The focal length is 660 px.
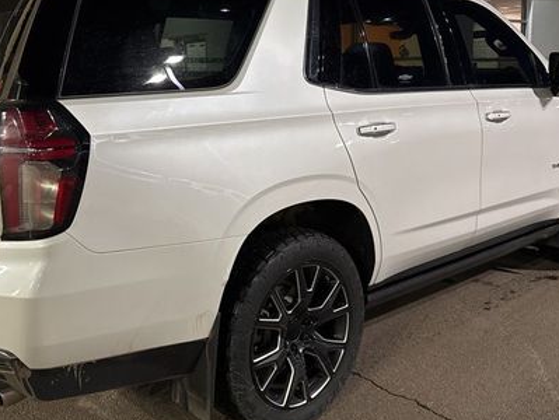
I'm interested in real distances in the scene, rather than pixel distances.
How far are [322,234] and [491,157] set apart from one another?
136 cm

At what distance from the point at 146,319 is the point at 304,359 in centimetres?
93

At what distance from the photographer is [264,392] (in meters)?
2.79

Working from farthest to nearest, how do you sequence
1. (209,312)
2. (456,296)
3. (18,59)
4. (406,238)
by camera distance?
1. (456,296)
2. (406,238)
3. (209,312)
4. (18,59)

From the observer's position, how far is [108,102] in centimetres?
217

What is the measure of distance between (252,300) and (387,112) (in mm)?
1143

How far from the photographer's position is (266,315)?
2.78m

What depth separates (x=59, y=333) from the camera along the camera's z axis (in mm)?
2118

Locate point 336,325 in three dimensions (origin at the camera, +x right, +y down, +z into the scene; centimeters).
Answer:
(26, 52, 309)

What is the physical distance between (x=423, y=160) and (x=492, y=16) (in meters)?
1.36

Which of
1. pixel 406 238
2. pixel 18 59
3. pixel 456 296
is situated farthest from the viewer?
pixel 456 296

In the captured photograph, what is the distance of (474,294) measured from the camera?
4664 mm

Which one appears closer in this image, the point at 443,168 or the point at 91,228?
the point at 91,228

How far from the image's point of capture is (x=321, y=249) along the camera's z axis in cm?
288

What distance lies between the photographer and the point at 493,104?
3837 millimetres

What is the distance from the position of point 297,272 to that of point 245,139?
656 mm

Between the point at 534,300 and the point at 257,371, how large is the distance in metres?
2.51

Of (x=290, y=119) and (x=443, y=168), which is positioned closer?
(x=290, y=119)

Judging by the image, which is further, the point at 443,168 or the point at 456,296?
the point at 456,296

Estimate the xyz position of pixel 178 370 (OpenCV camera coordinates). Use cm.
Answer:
(-37, 59, 247)

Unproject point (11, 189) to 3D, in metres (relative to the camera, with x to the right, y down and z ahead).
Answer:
(-0.84, -0.06, 2.03)

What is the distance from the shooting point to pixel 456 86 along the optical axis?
364 cm

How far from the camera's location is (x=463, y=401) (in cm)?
323
